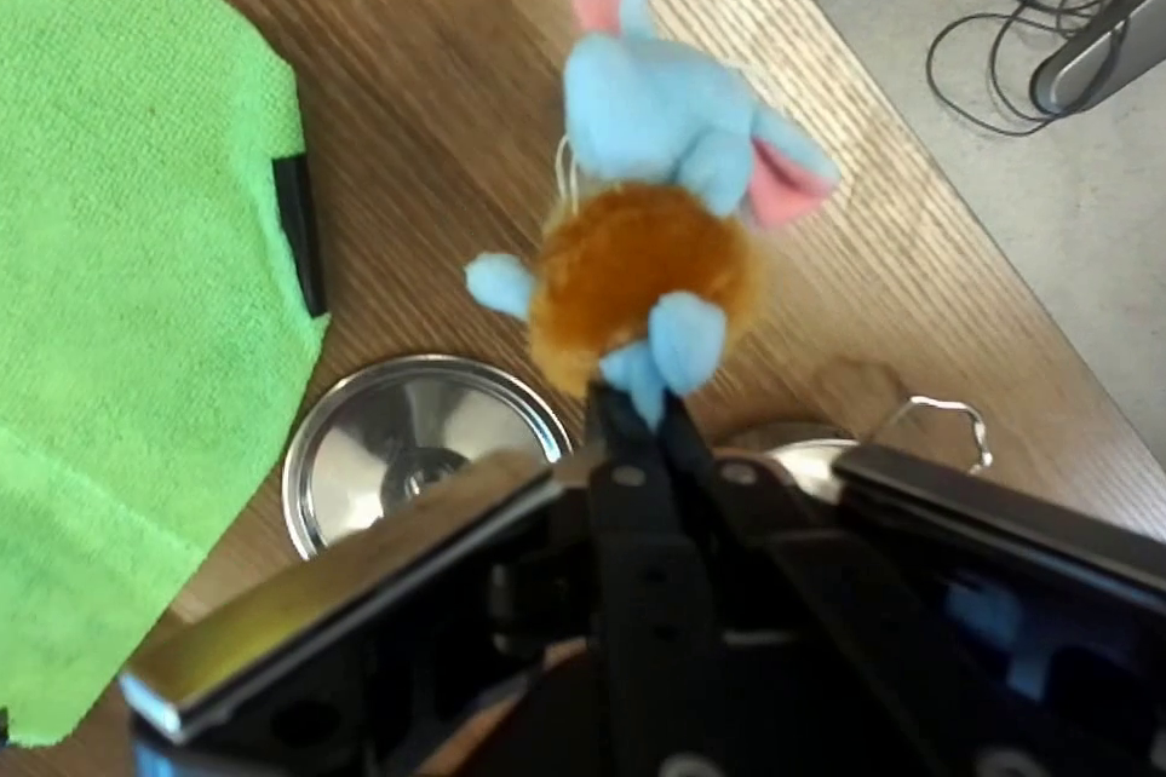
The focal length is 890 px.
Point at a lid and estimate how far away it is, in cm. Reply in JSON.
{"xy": [425, 412], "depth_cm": 29.0}
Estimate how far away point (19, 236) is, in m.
0.27
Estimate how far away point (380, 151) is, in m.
0.27
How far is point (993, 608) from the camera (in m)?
0.11
